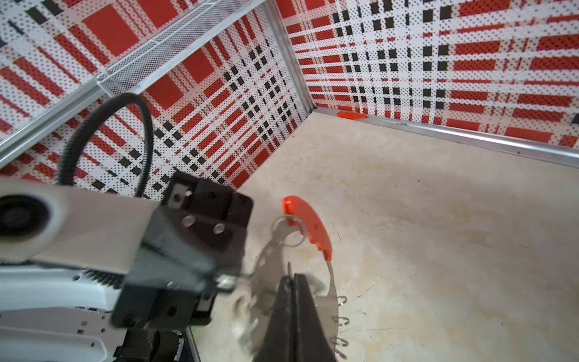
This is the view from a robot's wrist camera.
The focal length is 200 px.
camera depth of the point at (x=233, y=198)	6.7 inches.
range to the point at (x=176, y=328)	5.6 inches.
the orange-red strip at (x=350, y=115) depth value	28.3 inches.
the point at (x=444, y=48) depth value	16.8 inches.
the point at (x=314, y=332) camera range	2.5 inches.
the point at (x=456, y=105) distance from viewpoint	19.5 inches.
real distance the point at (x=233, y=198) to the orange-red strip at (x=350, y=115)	25.3 inches.
